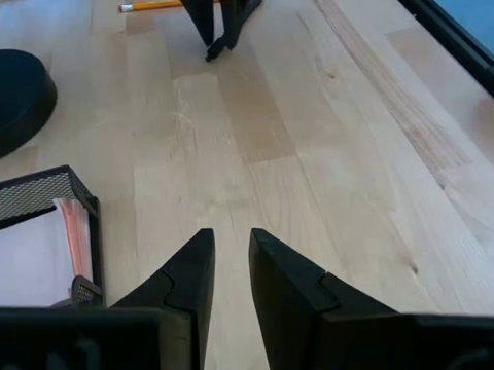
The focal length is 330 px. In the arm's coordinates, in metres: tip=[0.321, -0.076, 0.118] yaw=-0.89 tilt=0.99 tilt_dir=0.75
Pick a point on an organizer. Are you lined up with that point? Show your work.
Organizer: at (4, 247)
Spot straight below the gripper: (240, 334)
Offset right in the picture ≈ -0.177 m
Offset up in the picture ≈ 0.065 m
Picture right, in the arm's axes = (cos(yaw), sin(yaw)) = (cos(-0.89), sin(-0.89)) = (0.629, -0.777)
Picture up, in the arm's axes = (-sin(yaw), cos(yaw)) = (0.777, 0.629)
Move = offset right × picture right + offset up × picture up = -0.177 × (0.629, -0.777) + 0.065 × (0.777, 0.629) = (-0.061, 0.178) m
New position = tip + move = (0.321, -0.076) + (-0.061, 0.178) = (0.260, 0.102) m
Distance to move = √((-0.061)² + 0.178²) = 0.188 m
Lined up (within 0.02 m)? 0.188 ≥ 0.02, so no
